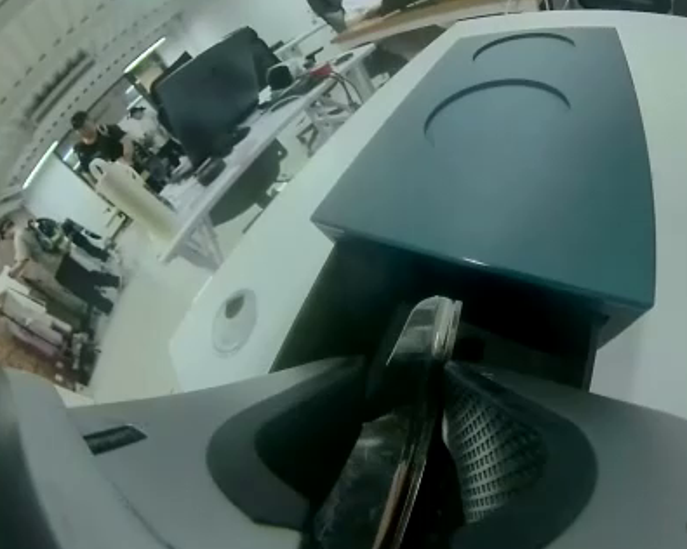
- Locate a teal lid with one point. (Use "missing" if it's out of view.)
- <520, 157>
- Tell me the distance between the surface at <260, 271> and the round grommet at pixel <230, 320>. I need it in m. (Use "missing" if it's out of view.)
- roughly 0.060 meters
